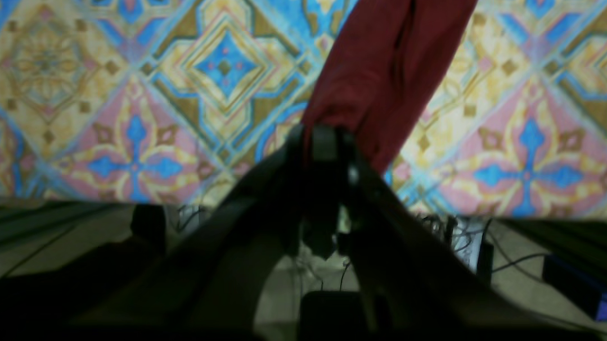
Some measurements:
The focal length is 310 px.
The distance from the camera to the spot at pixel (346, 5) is 18 cm.
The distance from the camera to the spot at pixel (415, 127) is 18 cm.
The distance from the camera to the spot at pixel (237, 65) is 19 cm.
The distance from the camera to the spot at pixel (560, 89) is 17 cm.
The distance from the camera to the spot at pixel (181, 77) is 20 cm.
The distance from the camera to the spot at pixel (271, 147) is 20 cm.
